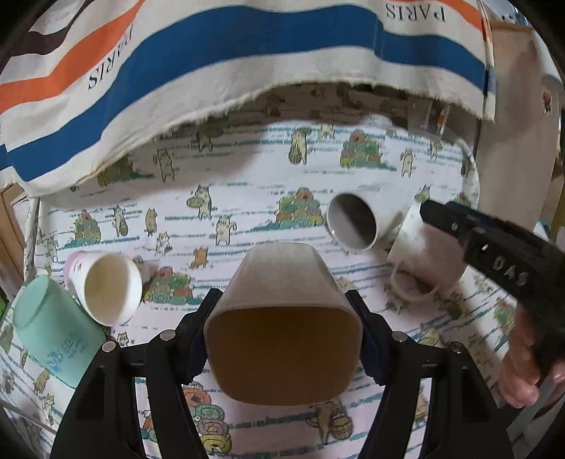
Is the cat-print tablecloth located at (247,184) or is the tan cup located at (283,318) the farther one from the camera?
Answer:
The cat-print tablecloth
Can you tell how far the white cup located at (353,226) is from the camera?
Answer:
31.7 centimeters
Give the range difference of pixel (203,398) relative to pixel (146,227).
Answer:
-17.5 centimeters
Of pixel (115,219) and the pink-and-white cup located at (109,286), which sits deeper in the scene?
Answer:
Pixel (115,219)
